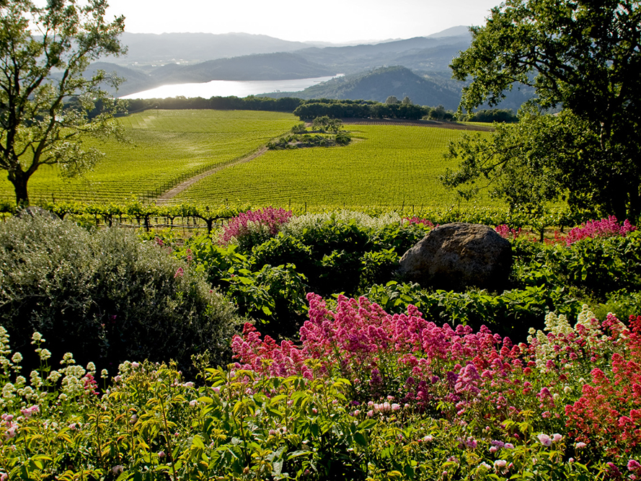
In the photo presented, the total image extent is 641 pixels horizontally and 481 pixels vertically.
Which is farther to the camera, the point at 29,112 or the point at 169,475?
the point at 29,112

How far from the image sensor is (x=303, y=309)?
7639mm

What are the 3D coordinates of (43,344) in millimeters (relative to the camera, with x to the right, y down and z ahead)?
(-3652, 1369, 5316)

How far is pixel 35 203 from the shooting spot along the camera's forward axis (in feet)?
107

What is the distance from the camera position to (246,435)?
99.0 inches

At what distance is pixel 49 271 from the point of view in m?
5.60

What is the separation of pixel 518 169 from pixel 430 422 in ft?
66.2

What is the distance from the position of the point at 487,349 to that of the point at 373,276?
6119mm

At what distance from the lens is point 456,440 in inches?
113

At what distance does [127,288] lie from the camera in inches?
234

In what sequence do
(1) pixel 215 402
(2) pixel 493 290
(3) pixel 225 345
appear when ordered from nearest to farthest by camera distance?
(1) pixel 215 402 → (3) pixel 225 345 → (2) pixel 493 290

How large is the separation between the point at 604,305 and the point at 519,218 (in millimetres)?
13769

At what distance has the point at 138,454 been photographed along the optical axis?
2.66 metres

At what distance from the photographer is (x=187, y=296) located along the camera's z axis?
6592 mm

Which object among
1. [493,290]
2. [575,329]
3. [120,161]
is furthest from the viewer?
[120,161]

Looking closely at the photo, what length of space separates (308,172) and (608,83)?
4895 centimetres

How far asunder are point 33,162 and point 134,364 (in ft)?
74.8

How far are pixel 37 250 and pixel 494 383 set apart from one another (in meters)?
6.29

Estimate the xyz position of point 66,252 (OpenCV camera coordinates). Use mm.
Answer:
(-3825, 184, 6071)

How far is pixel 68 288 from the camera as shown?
5.62m

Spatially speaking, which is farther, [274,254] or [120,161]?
[120,161]

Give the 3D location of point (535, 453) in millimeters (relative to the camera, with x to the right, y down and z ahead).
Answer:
(1423, 1409, 2649)

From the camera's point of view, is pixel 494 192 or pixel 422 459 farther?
pixel 494 192
